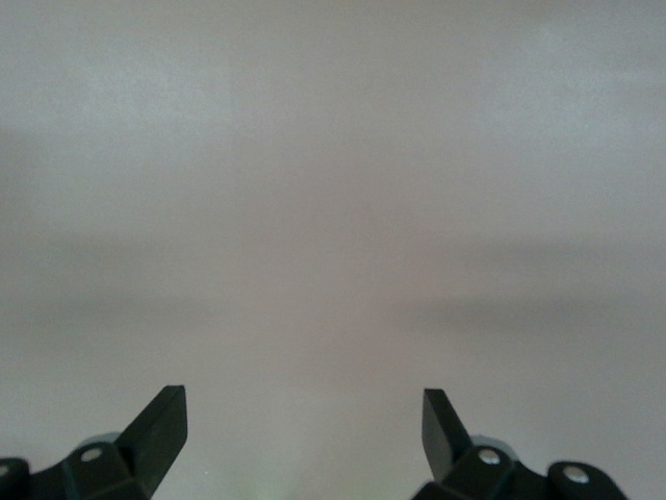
How far does the camera sit from the surface at (510, 408)? Give it in centimeters. Leave out the unit. 53.9
Let me know the depth of the surface at (32, 189). Give it in centimeters. Leave out the unit. 50.4
how far away is the surface at (510, 408) from the surface at (200, 352)
Give it in centimeters. Leave out the unit. 42.4
How far back from the lens is the surface at (518, 313)? Give it in centimeters. Leave out the unit. 51.3
